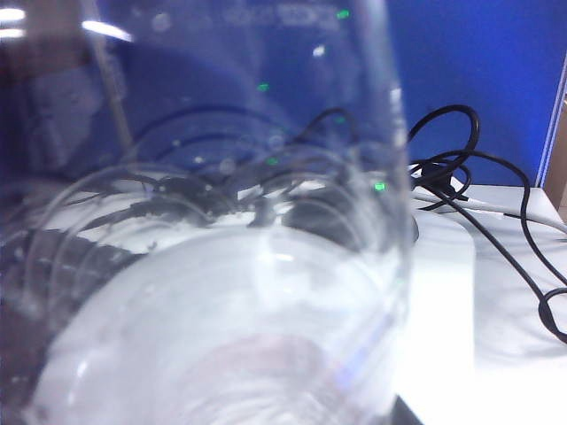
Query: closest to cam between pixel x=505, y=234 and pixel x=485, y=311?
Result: pixel x=485, y=311
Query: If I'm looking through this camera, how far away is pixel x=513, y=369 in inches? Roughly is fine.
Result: 10
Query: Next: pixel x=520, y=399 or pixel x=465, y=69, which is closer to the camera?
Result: pixel x=520, y=399
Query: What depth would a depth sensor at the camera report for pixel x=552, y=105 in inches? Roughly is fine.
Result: 16
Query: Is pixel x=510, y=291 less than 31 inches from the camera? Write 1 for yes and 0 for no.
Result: 1
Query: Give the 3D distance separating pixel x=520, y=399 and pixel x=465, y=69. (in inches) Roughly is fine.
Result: 12
